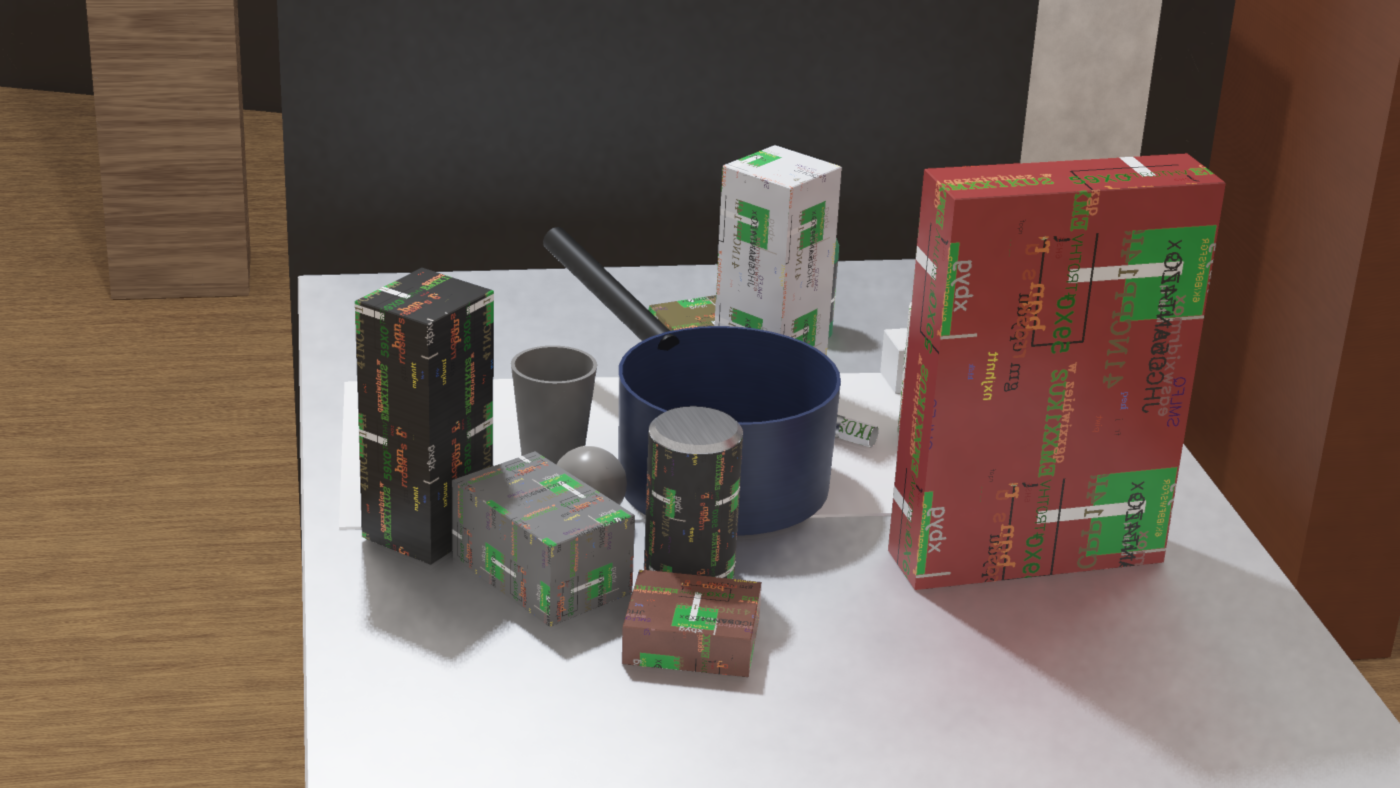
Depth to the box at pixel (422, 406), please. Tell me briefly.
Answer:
Roughly 1.51 metres from the viewpoint.
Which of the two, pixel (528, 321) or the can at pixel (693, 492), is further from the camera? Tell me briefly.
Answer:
Looks like pixel (528, 321).
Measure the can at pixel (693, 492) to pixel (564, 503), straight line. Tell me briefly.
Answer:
Looks like 0.09 metres.
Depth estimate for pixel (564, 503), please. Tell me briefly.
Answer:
Around 1.53 metres.
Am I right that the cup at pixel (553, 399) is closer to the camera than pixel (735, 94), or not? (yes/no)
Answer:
Yes
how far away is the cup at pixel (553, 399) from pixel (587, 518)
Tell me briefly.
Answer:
Estimated: 0.16 metres.
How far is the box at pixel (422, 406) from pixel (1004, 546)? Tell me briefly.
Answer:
Somewhere around 0.43 metres.
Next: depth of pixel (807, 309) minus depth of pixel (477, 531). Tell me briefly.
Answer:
0.24 metres behind.
